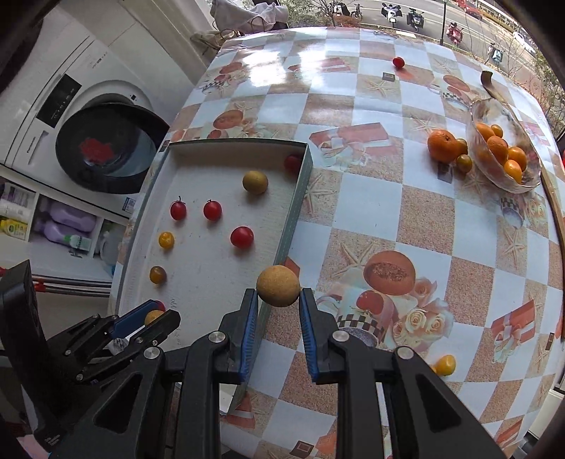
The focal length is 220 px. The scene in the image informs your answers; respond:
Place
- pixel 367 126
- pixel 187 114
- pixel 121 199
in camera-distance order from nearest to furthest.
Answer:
pixel 367 126, pixel 187 114, pixel 121 199

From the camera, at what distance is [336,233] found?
8.17 inches

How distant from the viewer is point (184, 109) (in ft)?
1.11

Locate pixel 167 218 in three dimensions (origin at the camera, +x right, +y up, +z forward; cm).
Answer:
(-15.5, 3.2, 27.8)

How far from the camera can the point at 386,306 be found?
0.18m

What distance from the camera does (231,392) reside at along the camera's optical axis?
7.86 inches

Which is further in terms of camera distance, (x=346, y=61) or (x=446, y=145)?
(x=346, y=61)

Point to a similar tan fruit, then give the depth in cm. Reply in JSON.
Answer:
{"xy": [278, 285], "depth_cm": 11.6}

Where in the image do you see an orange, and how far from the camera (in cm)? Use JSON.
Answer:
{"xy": [441, 145], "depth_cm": 16.3}

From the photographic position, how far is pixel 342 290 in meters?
0.19

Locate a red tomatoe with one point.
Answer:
[398, 62]

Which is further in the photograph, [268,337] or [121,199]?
[121,199]

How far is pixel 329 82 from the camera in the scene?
0.822ft

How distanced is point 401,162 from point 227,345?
238 mm

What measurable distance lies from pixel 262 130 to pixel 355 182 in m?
0.14

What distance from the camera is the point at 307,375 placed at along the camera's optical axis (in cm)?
18.5

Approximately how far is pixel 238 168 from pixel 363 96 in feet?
0.65

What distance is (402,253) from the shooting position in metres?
0.18

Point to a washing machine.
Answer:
[88, 117]

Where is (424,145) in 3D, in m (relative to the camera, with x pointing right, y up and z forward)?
(0.173, 0.113, 0.194)

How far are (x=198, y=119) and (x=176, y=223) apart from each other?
190 mm
